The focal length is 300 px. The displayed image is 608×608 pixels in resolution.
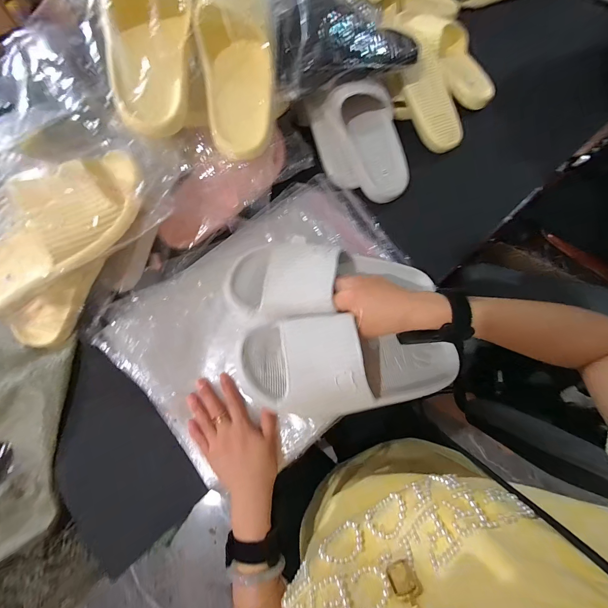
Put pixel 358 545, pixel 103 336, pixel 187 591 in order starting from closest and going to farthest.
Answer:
pixel 358 545 → pixel 103 336 → pixel 187 591

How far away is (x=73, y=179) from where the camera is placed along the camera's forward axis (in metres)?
0.309

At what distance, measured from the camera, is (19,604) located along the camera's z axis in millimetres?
423

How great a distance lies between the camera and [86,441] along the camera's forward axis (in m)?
0.454

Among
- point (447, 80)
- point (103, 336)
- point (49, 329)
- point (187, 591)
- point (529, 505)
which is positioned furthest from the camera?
point (187, 591)

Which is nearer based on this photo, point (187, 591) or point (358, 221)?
point (358, 221)

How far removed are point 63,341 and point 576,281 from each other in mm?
1295

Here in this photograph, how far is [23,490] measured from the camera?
0.430 metres

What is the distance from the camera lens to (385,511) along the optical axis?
274 mm

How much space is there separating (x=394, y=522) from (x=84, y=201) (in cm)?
44.6

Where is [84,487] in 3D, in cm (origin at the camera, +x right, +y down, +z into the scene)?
(-32.7, 27.2, 43.9)

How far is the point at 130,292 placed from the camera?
0.410 meters

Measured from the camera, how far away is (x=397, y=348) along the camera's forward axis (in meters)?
0.386

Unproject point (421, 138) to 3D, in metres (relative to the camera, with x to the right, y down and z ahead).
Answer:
(0.221, -0.311, 0.556)

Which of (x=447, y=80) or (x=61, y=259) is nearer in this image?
(x=61, y=259)

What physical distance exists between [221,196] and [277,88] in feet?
0.565

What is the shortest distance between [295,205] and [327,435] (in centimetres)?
47.4

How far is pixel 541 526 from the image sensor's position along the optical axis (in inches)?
7.98

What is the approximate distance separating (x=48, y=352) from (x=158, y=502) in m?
0.338

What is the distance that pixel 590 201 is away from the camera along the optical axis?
85.4 centimetres

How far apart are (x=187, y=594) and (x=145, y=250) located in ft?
4.184

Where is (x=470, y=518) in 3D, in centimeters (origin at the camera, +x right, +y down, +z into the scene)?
(12.6, 16.2, 22.4)

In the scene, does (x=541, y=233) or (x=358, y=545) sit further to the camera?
(x=541, y=233)
